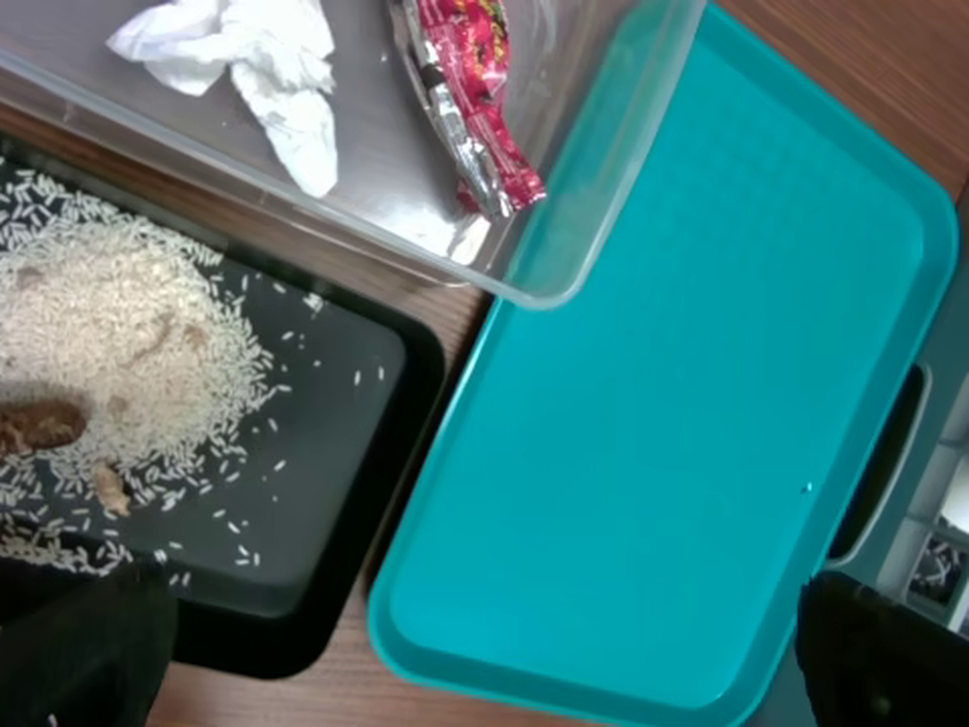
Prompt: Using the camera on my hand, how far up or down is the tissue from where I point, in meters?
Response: Up 0.075 m

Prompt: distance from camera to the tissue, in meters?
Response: 0.254 m

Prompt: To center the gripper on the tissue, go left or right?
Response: Left

